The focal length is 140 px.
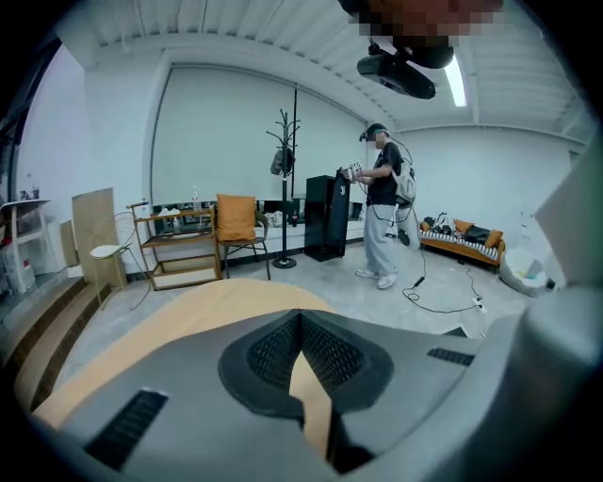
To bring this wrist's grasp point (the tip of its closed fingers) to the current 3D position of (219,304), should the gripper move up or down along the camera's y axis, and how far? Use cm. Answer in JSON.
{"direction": "down", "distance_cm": 13.2}

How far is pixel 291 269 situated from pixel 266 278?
0.33m

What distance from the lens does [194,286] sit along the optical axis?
109.9 centimetres

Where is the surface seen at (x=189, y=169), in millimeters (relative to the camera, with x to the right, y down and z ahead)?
(-1214, -774, 1238)

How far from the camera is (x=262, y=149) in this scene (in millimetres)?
1598

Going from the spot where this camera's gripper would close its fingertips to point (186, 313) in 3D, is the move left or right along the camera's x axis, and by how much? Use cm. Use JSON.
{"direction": "left", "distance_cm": 31.3}

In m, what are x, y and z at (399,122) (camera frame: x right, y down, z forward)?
(2.457, -2.929, 2.504)

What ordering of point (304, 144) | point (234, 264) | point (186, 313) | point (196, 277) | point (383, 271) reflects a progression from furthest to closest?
point (304, 144), point (234, 264), point (383, 271), point (196, 277), point (186, 313)

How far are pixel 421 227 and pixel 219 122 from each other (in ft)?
12.52

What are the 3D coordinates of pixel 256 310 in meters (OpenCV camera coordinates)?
(-0.118, 0.190, 0.353)

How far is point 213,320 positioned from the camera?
0.29 metres

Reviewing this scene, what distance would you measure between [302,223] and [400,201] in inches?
52.09

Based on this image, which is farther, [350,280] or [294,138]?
[294,138]

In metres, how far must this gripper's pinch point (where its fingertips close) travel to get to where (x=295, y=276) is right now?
1.38

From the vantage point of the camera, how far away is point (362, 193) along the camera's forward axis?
285.0 centimetres

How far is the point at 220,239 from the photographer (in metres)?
1.18

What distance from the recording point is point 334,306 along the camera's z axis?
3.310ft

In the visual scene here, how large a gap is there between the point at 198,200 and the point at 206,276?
677 millimetres

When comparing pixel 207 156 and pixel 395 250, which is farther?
pixel 395 250

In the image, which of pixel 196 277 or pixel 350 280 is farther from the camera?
pixel 350 280

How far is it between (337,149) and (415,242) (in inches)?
79.39

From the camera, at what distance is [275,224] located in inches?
75.26

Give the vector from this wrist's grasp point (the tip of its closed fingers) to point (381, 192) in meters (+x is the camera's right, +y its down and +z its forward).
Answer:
(0.686, -0.464, 0.984)

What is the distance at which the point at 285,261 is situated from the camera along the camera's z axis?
1.73 meters

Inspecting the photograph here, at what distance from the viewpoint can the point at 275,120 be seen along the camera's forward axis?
1570 millimetres

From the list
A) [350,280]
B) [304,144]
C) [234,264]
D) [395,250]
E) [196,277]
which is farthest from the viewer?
[395,250]

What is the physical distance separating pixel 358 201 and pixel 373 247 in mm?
1940
